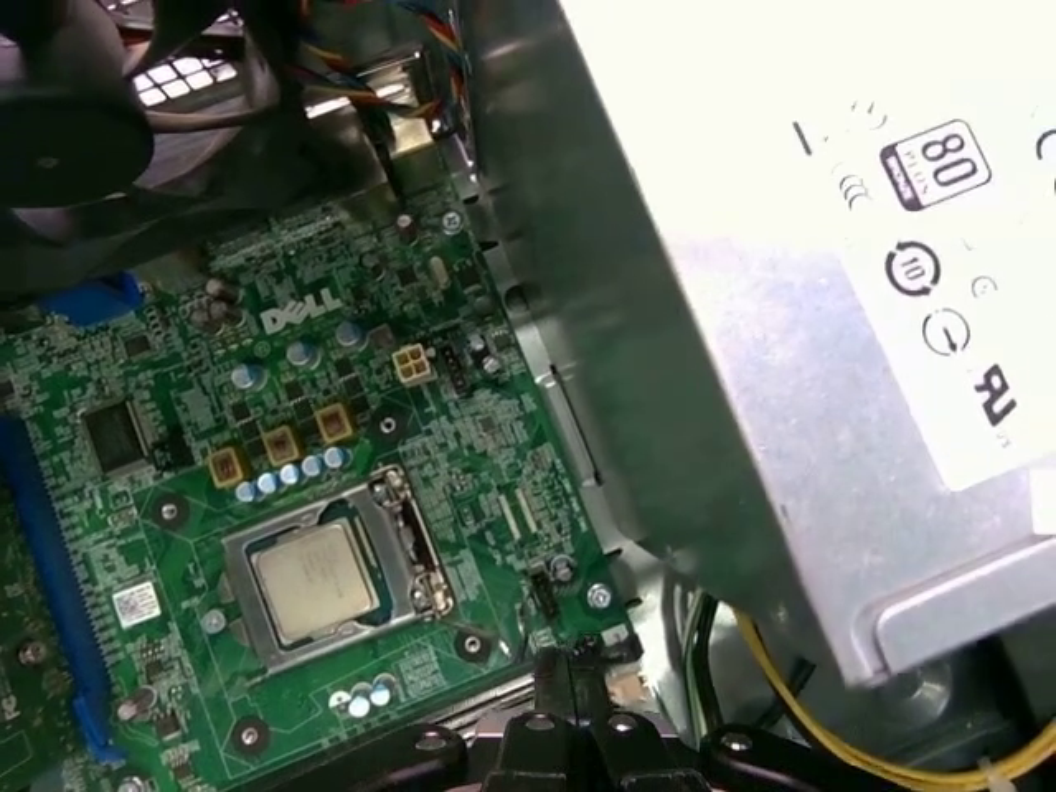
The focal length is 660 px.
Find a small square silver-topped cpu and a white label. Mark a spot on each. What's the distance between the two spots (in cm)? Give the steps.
Small square silver-topped cpu: pixel (314, 576), depth ≈ 20.2 cm
White label: pixel (137, 606), depth ≈ 20.6 cm
Gap across the image ≈ 5.9 cm
Depth gap = 20.6 − 20.2 = 0.4 cm
Total distance = √(gap across the image² + depth gap²) = √(5.9² + 0.4²) = 5.9 cm
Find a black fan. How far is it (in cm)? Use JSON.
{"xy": [111, 182], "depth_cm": 13.2}
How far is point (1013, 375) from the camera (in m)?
0.075
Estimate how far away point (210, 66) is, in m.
0.161
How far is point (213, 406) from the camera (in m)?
0.212
